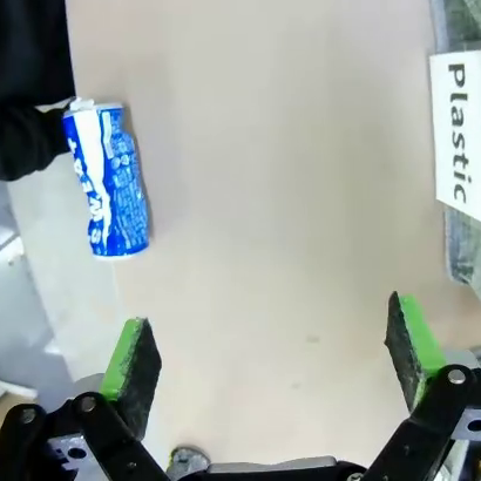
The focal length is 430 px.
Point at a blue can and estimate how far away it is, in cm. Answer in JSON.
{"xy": [106, 164], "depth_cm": 31.9}
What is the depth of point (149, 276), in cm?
39.1
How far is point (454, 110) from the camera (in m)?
0.26
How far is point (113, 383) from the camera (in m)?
0.10
